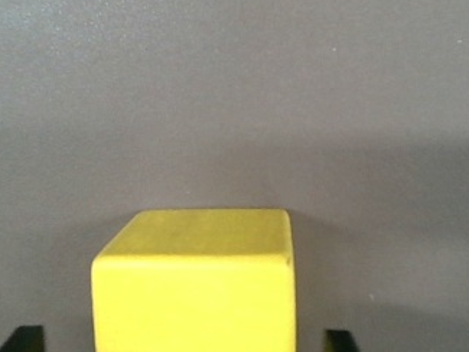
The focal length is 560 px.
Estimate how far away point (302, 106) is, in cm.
17.5
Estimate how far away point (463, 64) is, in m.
0.17
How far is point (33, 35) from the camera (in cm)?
17.8
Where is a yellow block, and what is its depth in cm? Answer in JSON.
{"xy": [195, 322], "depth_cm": 13.6}
